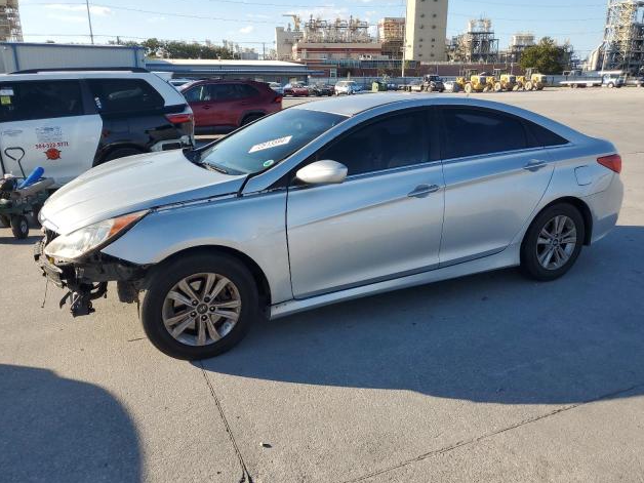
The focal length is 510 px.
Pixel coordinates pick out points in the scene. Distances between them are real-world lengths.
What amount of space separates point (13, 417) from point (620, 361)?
3659 millimetres

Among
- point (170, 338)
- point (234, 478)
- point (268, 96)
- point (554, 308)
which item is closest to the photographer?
point (234, 478)

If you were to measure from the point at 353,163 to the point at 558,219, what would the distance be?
2046 mm

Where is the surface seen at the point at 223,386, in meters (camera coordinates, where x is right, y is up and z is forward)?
(-0.60, -0.87, 3.07)

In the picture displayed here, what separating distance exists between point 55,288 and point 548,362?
3.99 meters

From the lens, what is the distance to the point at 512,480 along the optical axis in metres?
2.34

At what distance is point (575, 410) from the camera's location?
2831 mm

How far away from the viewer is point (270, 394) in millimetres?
2998

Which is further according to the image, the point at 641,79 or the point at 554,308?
the point at 641,79

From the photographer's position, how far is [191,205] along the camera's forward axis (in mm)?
3189

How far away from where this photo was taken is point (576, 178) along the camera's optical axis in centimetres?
443

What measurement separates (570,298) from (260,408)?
2.81 m

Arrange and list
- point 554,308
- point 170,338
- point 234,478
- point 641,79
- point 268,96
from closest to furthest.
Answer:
point 234,478
point 170,338
point 554,308
point 268,96
point 641,79

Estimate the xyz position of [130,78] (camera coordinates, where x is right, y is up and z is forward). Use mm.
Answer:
(-2813, 2398, 7485)

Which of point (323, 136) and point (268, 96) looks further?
point (268, 96)

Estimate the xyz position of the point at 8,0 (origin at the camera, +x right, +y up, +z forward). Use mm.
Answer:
(-40131, 30873, 65252)

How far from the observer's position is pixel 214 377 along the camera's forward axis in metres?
3.16

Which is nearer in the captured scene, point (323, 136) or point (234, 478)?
point (234, 478)

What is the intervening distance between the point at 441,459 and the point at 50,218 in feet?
9.47

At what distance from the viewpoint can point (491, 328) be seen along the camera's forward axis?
3736 mm

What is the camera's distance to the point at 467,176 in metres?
3.95

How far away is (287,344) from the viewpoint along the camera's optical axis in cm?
355

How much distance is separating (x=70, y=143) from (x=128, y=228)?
185 inches
